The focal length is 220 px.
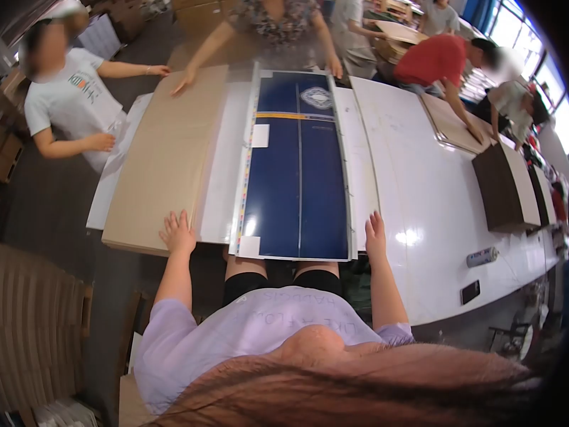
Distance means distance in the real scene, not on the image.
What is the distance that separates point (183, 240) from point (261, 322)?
38.7cm

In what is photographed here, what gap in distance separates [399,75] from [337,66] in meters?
0.578

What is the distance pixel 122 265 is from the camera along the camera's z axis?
1.154m

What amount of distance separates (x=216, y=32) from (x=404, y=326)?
1.295 m

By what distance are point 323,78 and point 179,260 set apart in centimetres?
109.4

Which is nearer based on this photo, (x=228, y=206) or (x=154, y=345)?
(x=154, y=345)

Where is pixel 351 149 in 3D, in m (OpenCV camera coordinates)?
(0.277, -0.253, 0.828)

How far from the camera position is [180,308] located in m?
0.419

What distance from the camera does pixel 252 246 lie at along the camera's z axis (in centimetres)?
68.1

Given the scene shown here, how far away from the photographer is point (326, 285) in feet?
3.895

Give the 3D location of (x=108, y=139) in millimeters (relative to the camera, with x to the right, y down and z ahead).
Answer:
(-677, -297, 612)

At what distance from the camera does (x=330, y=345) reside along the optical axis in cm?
9.7

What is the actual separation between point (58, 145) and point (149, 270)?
0.930 meters

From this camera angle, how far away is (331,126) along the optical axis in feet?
2.887

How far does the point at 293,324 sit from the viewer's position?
11.92 inches

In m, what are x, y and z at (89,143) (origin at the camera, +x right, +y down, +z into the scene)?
(-0.769, -0.286, 0.578)

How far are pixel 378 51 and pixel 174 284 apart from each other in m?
2.334

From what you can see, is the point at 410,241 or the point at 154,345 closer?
the point at 154,345

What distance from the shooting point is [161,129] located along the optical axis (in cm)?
74.5

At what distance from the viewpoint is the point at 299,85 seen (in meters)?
0.943
